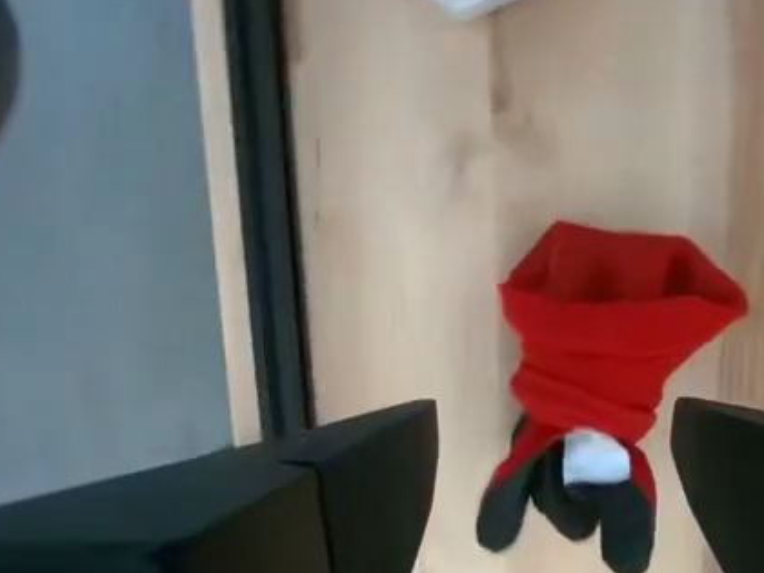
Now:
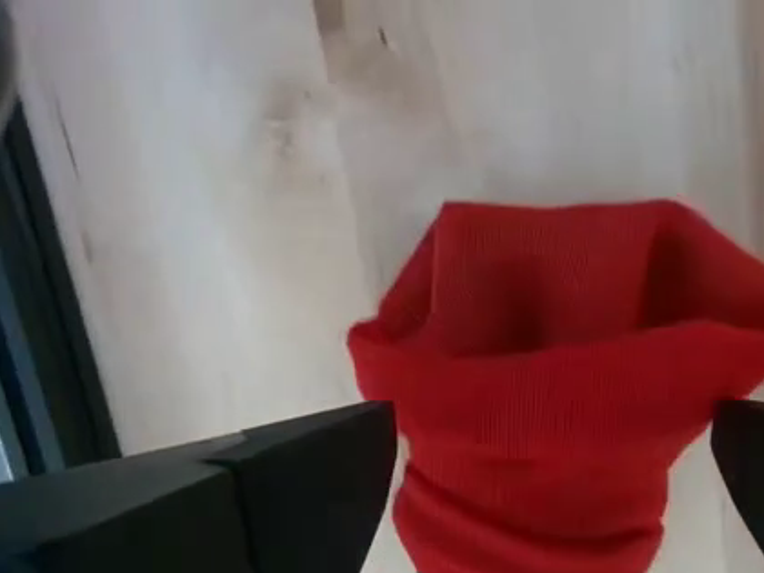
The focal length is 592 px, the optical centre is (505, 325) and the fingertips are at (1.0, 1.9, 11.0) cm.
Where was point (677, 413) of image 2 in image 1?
[674, 342]
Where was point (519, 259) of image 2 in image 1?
[598, 257]
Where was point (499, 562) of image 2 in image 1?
[577, 406]
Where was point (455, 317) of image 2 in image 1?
[563, 283]
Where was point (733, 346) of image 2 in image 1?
[706, 311]
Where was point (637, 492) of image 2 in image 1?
[648, 385]
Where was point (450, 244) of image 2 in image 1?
[560, 244]
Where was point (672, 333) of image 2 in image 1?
[676, 301]
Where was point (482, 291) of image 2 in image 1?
[584, 269]
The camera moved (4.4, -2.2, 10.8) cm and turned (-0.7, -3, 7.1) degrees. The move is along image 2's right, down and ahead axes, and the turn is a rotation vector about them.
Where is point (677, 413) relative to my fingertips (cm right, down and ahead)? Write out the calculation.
Match in image 1: (674, 342)
Lens distortion: small
Corrected for the turn = (674, 342) rotated by (0.7, 3, -7.1) degrees = (708, 312)
Shift in y = 312 - 413 = -101 px
Pixels from centre = 312 - 325 = -13 px
Depth = (focal length * move down - pixels from centre * move ahead) / shift = (592 * (-2.2) - (-13) * 10.8) / (-101) = (-1302.4 - (-140.4)) / (-101) = -1162 / (-101) = 11.5 cm
Right of the camera = (x - centre x) * depth / focal length = (677 - 505) * 11.5 / 592 = 3.3 cm
Down from the camera = (y - centre y) * depth / focal length = (413 - 325) * 11.5 / 592 = 1.7 cm
From the fingertips = (right, down, depth) - fingertips = (3.3, 1.7, 11.5) - (1.0, 1.9, 11.0) = (2.3, -0.2, 0.5) cm
Is that point where the fingertips would close? maybe
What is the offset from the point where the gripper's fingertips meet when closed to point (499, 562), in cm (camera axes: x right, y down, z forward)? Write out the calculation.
Match in image 1: (577, 406)
Lens distortion: small
Corrected for the turn = (577, 406) rotated by (0.7, 3, -7.1) degrees = (618, 388)
Shift in y = 388 - 562 = -174 px
Pixels from centre = 388 - 325 = 63 px
Depth = (focal length * move down - pixels from centre * move ahead) / shift = (592 * (-2.2) - 63 * 10.8) / (-174) = (-1302.4 - 680.4) / (-174) = -1982.8 / (-174) = 11.4 cm
Right of the camera = (x - centre x) * depth / focal length = (499 - 505) * 11.4 / 592 = -0.1 cm
Down from the camera = (y - centre y) * depth / focal length = (562 - 325) * 11.4 / 592 = 4.6 cm
From the fingertips = (right, down, depth) - fingertips = (-0.1, 4.6, 11.4) - (1.0, 1.9, 11.0) = (-1.1, 2.7, 0.4) cm
Is that point where the fingertips would close? no
